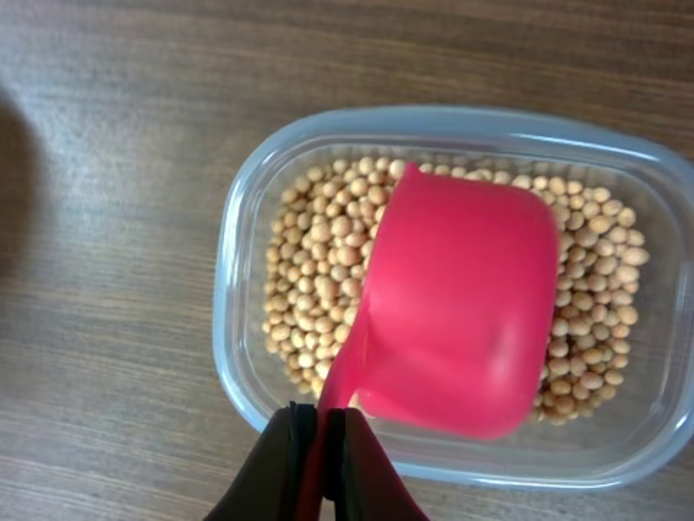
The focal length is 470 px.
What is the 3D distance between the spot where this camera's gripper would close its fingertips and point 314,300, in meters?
0.088

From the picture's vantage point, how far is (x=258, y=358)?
0.549 ft

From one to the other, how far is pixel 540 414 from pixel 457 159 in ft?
0.330

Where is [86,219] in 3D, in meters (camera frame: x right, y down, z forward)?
(-0.131, -0.021, 0.227)

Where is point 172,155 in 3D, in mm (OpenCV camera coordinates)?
(-85, -51, 224)

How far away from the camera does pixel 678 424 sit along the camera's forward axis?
0.509ft

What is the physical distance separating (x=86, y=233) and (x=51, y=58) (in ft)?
0.288

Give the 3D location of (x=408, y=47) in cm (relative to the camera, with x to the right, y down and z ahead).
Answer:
(2.8, -9.9, 21.7)

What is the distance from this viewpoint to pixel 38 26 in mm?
220

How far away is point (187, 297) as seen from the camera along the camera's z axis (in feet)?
0.751

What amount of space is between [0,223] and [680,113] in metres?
0.330

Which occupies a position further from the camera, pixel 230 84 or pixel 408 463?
pixel 230 84

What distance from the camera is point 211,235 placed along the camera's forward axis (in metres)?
0.226

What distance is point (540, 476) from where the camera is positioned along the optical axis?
161 mm

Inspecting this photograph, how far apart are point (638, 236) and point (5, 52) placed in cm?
29.5

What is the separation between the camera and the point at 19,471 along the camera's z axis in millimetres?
239

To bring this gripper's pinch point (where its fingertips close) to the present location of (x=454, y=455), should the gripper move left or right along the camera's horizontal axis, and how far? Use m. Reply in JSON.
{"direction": "right", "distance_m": 0.043}

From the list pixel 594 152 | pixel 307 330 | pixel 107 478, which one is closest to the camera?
pixel 594 152

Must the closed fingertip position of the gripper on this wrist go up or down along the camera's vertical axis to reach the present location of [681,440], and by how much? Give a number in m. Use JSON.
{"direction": "down", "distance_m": 0.023}

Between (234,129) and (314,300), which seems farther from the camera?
(234,129)

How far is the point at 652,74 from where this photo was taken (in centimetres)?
21.6

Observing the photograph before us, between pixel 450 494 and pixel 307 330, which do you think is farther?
pixel 450 494

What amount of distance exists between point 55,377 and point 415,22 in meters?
0.250

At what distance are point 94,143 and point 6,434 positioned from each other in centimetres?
16.1

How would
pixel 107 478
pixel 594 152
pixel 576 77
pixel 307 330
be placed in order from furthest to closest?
pixel 107 478 → pixel 576 77 → pixel 307 330 → pixel 594 152

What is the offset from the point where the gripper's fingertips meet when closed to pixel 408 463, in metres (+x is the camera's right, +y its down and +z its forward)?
(0.027, 0.036, 0.070)

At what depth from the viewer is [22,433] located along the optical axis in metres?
0.237
